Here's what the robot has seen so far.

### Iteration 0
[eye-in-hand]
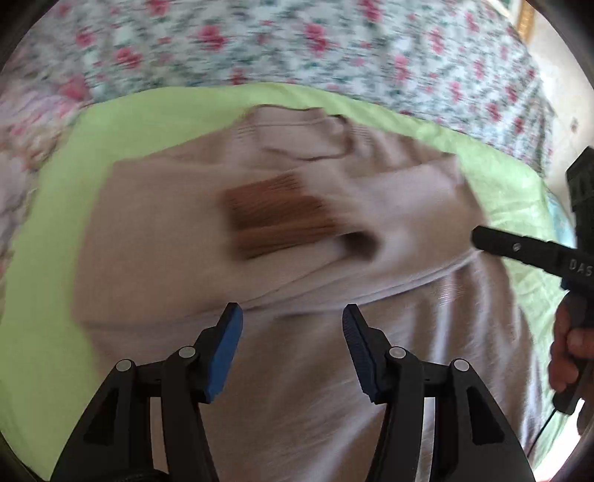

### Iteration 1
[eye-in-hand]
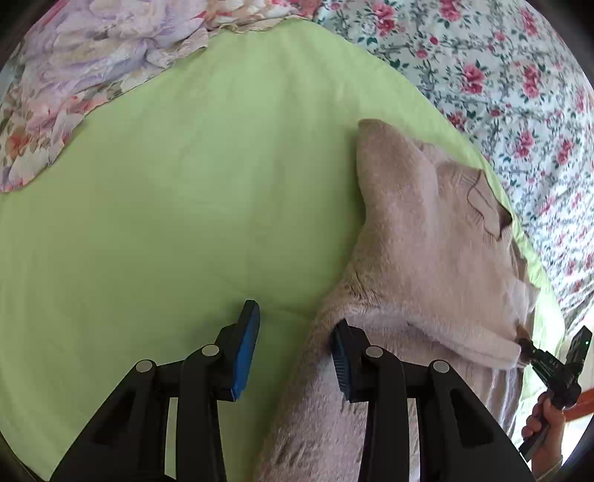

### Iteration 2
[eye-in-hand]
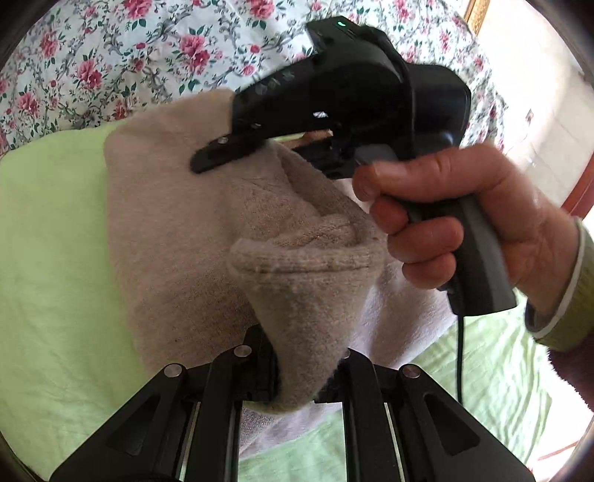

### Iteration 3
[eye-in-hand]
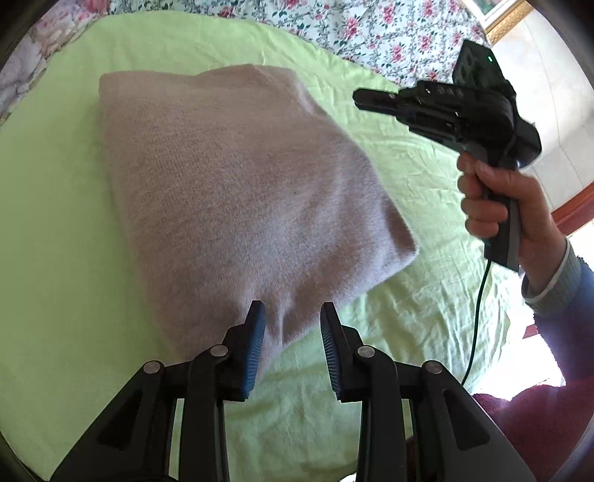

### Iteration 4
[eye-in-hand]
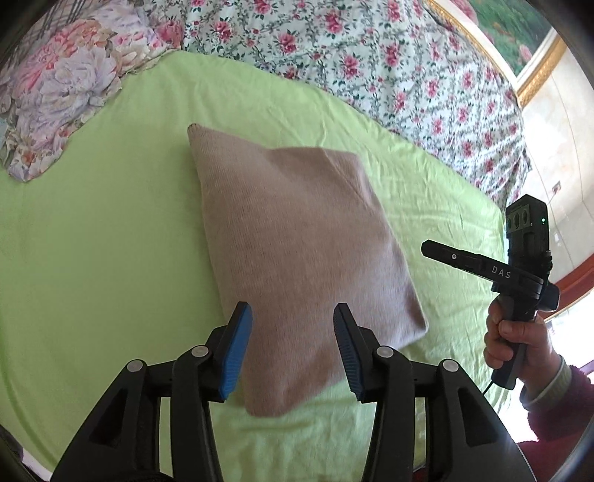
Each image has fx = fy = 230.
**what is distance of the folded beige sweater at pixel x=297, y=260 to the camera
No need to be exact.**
0.20 m

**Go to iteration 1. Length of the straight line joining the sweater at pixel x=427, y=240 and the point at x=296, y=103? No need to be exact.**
0.16 m

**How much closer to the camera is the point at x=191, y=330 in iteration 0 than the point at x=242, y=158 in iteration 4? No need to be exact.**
0.12 m

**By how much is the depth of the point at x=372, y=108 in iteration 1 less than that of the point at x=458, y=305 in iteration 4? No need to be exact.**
0.14 m

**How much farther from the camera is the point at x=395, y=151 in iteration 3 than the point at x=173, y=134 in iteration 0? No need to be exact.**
0.15 m

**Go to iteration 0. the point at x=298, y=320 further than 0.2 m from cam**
no

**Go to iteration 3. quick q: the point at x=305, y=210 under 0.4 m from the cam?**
yes

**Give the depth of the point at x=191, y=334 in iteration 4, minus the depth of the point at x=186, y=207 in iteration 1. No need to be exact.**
0.06 m

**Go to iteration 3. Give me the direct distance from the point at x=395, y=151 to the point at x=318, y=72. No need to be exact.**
0.22 m

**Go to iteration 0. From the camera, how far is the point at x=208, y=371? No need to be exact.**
0.07 m

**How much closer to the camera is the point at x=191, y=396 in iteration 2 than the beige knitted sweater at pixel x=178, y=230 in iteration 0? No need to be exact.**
0.10 m

